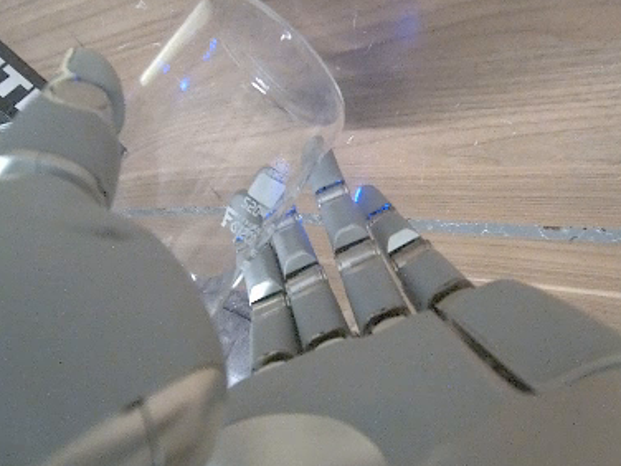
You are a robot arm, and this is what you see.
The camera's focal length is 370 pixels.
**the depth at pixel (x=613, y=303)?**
33.3 centimeters

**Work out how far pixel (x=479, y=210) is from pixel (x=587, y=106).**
10.5 centimeters

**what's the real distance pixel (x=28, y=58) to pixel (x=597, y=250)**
45.6 centimeters

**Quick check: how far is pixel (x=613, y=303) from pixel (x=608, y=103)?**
23.4 centimeters

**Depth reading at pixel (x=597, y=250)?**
27.8 centimeters

